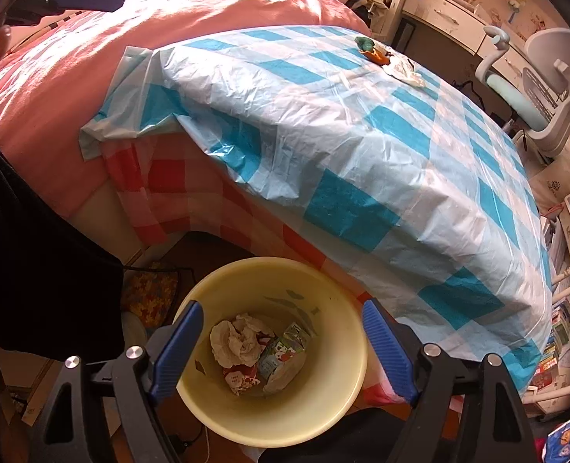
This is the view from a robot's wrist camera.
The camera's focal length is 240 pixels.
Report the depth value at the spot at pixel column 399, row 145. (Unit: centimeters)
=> roughly 14.0 centimeters
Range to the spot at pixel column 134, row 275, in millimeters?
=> roughly 415 millimeters
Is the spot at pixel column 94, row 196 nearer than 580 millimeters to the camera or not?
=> yes
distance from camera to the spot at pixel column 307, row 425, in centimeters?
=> roughly 19.1 centimeters
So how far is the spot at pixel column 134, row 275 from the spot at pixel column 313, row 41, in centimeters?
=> roughly 53.5 centimeters
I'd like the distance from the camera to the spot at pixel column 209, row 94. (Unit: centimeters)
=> roughly 16.6 centimeters
